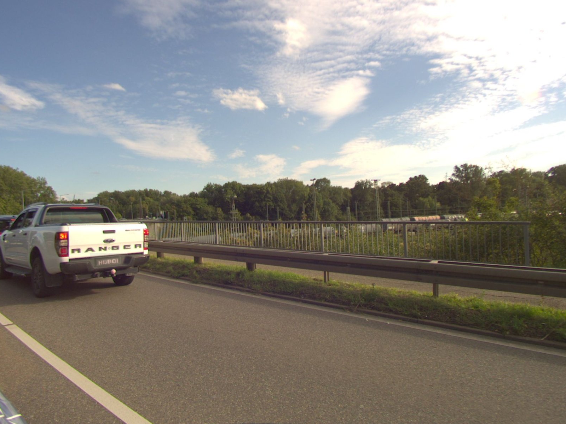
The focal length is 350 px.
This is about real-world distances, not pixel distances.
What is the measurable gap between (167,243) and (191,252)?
106 cm

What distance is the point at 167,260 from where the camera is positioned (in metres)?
9.95

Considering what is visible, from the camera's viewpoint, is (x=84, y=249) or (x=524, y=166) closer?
(x=84, y=249)

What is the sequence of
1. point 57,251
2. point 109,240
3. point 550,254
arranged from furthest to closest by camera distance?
point 550,254 > point 109,240 > point 57,251

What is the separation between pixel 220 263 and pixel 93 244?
12.1 feet

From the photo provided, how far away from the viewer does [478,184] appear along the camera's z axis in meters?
12.1

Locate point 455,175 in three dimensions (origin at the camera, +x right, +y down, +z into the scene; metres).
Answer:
(6.21, -1.30, 13.12)

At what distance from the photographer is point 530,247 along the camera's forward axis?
772 cm

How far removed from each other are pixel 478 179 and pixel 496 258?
526cm

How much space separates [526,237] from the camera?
7.43 meters

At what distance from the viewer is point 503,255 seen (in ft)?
25.5

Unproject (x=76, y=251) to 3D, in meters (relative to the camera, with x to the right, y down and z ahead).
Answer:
(-3.62, 0.67, 6.02)

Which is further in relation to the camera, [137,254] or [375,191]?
[375,191]

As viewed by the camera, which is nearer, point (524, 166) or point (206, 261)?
point (206, 261)

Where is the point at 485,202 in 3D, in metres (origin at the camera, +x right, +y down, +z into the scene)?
(6.65, -0.29, 12.02)

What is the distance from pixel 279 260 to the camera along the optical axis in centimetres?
708

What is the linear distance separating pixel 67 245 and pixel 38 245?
95cm

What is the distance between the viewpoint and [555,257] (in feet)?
25.2

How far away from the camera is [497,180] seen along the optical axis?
40.6 feet

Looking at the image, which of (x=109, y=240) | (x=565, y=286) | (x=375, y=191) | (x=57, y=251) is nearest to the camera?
(x=565, y=286)

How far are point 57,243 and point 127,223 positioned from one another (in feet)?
4.13

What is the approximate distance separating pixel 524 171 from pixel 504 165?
1.30 m

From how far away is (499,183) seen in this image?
12.3 meters
